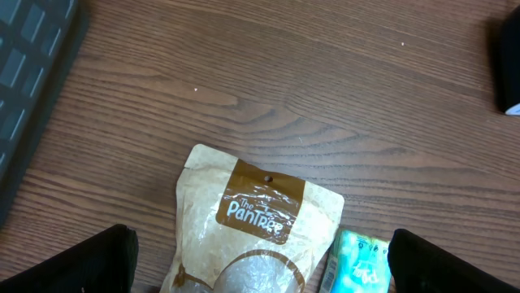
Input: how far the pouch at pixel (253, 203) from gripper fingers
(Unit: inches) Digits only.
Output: 5.4
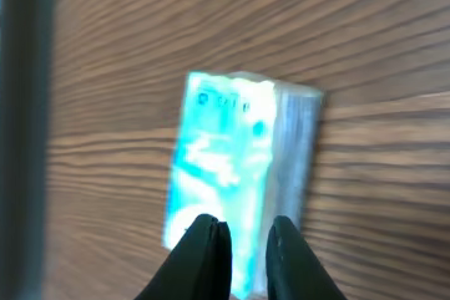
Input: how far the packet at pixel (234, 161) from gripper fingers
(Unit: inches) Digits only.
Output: 1.8
